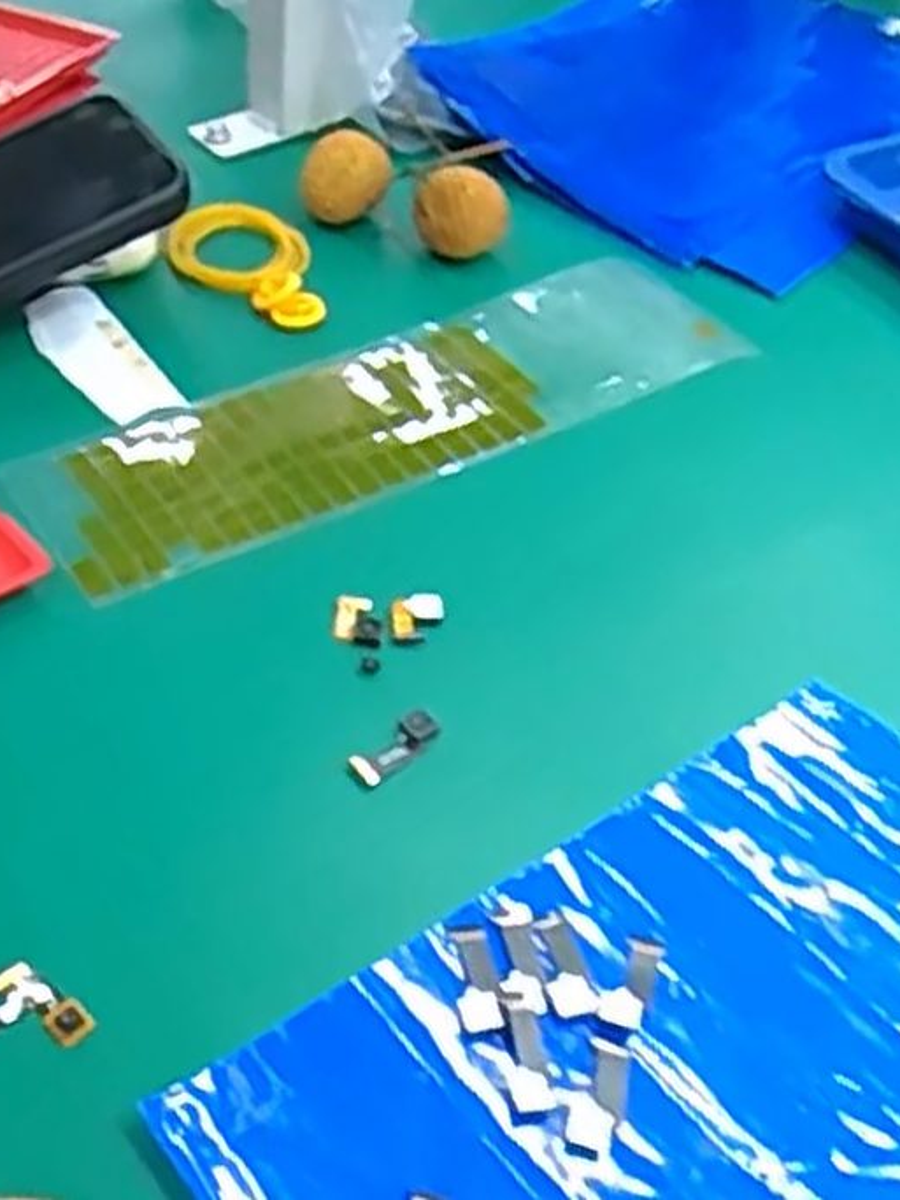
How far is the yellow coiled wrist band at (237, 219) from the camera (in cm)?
54.3
